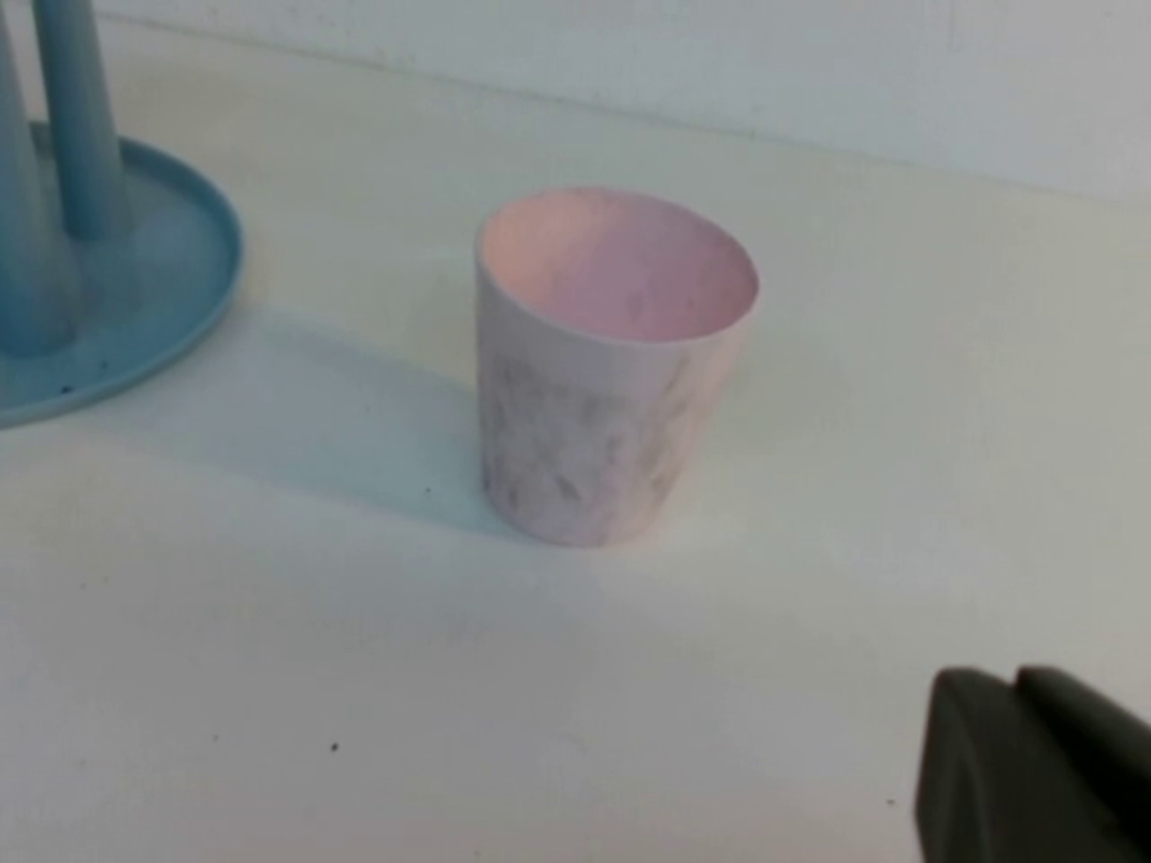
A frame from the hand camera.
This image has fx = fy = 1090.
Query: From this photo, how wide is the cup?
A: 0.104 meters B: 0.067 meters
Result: B: 0.067 meters
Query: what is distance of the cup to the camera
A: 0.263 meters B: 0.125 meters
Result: A: 0.263 meters
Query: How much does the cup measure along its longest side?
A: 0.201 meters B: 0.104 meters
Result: B: 0.104 meters
